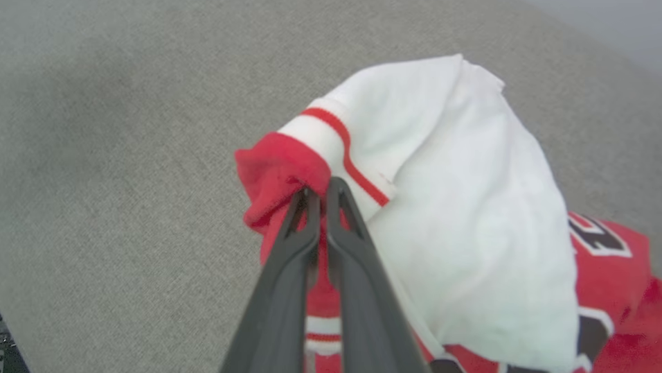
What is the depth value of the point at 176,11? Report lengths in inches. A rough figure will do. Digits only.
12
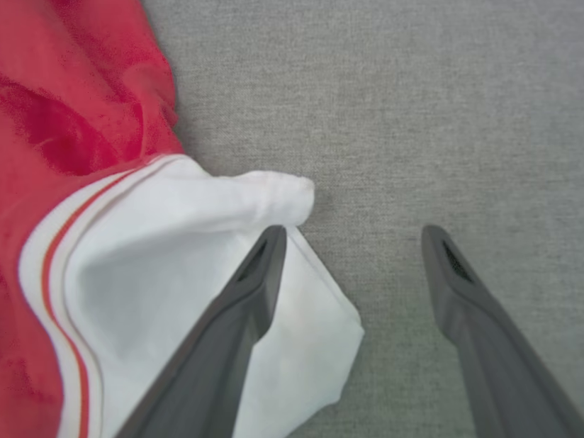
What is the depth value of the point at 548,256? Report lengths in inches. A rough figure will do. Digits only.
5
